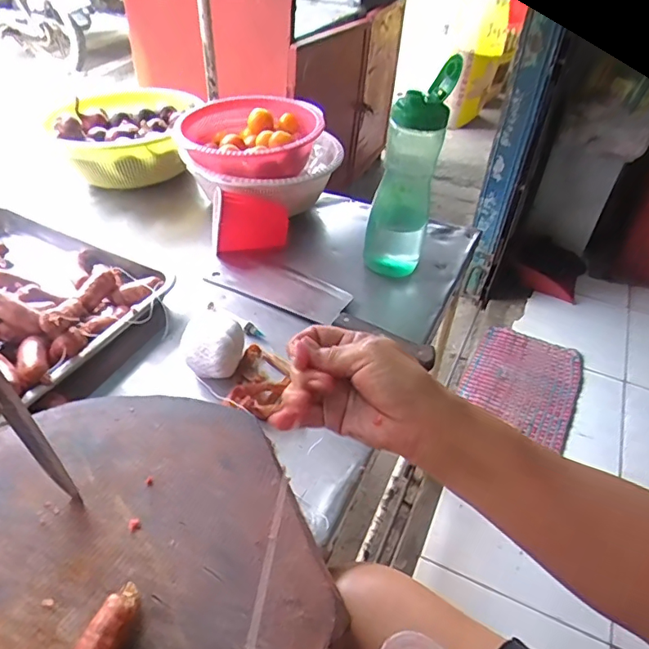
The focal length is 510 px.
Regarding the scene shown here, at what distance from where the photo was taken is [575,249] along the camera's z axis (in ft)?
6.37

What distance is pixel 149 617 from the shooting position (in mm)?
336

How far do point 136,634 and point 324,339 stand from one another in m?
0.23

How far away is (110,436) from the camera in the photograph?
44.7 cm

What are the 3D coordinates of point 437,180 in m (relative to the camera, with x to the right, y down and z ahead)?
(0.568, -0.724, 2.576)

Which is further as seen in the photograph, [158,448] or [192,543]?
[158,448]

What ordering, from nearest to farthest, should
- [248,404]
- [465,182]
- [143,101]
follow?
[248,404]
[143,101]
[465,182]

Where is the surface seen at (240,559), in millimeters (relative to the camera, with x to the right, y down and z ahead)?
(-60, 170, 370)

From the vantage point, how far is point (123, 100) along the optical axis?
107.1 cm

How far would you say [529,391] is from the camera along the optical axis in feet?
4.97

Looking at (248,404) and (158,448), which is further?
(248,404)

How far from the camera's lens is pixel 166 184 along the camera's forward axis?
3.140ft

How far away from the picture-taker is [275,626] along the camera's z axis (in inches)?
13.26

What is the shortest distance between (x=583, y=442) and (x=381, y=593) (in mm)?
1176

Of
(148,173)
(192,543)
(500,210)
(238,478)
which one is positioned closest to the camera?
(192,543)

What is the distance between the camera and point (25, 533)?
1.244 ft

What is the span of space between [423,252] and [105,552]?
626mm

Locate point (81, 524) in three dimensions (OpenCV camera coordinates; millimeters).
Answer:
(-183, 150, 386)

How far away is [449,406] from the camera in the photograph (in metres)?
0.35

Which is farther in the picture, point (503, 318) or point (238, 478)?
point (503, 318)

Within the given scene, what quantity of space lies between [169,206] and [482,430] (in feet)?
2.65

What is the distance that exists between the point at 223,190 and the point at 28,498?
0.51 meters

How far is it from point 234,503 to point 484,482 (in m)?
0.19
